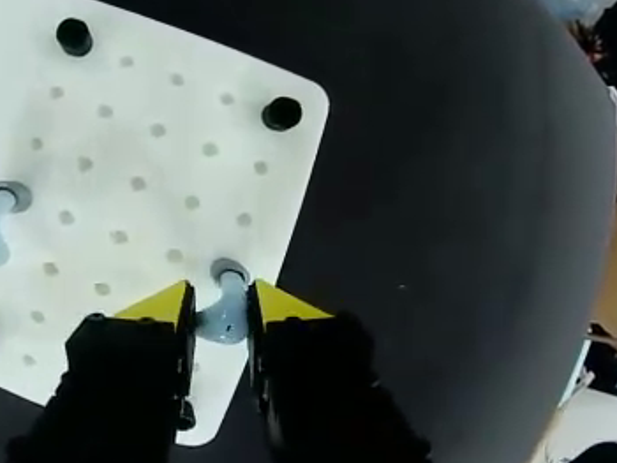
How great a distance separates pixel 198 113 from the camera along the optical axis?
12.2cm

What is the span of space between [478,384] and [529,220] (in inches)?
4.21

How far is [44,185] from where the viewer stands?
0.10m

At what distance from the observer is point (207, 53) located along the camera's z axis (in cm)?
12.1

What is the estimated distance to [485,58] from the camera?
189 mm

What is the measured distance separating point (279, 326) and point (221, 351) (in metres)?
0.06

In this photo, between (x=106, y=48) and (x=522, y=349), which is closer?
(x=106, y=48)

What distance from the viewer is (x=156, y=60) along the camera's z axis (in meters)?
0.11

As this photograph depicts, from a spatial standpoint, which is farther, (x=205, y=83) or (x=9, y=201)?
(x=205, y=83)

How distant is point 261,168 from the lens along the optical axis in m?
0.13

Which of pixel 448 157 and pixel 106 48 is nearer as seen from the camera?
pixel 106 48

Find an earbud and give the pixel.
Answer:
[215,275]

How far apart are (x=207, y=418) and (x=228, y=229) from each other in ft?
0.26

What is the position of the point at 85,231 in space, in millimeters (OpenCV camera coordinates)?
(-74, 3, 111)

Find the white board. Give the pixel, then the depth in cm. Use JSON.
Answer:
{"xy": [150, 108], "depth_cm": 11.5}

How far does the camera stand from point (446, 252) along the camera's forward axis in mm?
183

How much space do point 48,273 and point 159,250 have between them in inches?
1.64

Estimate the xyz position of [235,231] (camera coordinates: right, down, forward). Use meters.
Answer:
(-0.026, 0.000, 0.132)

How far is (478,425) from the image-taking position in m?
0.22
